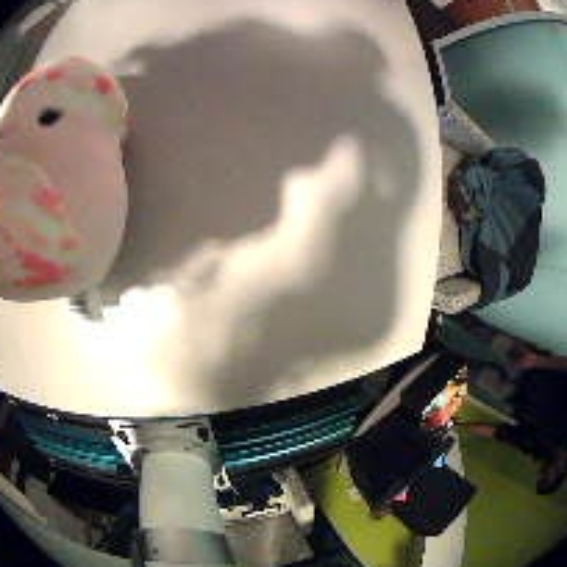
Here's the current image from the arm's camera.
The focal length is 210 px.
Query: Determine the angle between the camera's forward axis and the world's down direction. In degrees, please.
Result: 24
